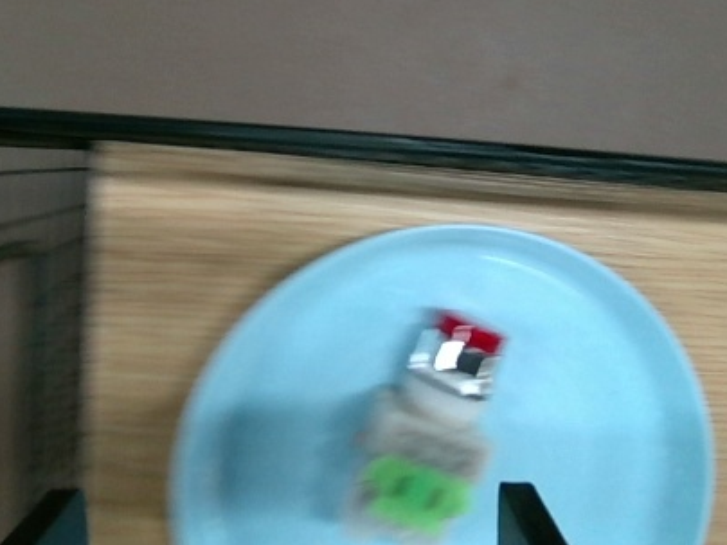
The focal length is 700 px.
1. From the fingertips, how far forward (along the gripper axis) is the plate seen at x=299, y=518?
0.09 m
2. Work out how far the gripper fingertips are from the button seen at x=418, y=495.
0.10 m
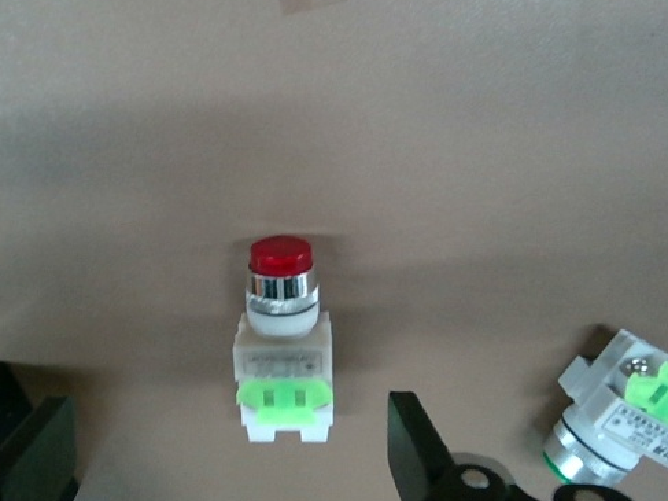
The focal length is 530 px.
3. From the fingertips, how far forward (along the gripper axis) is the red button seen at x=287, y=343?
0.03 m
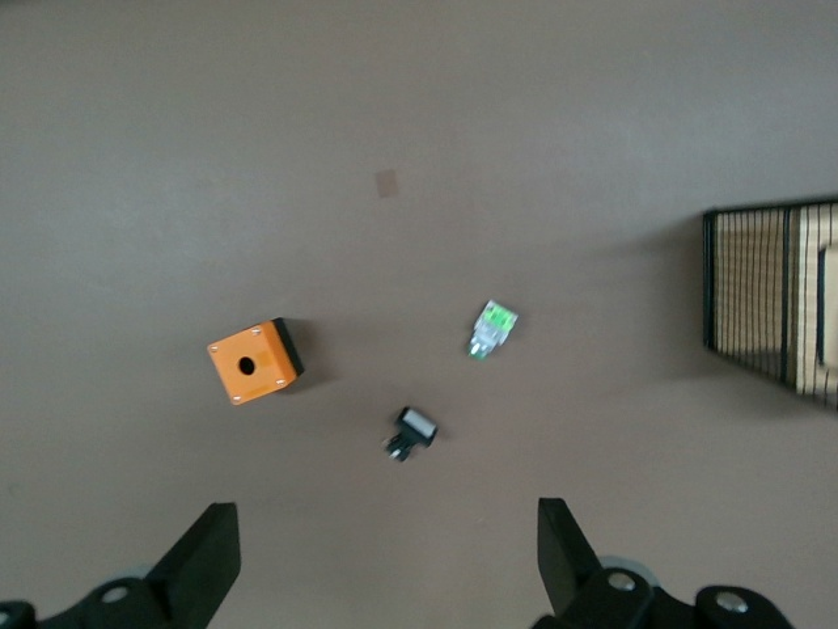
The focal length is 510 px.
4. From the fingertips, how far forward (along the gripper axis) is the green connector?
0.42 m
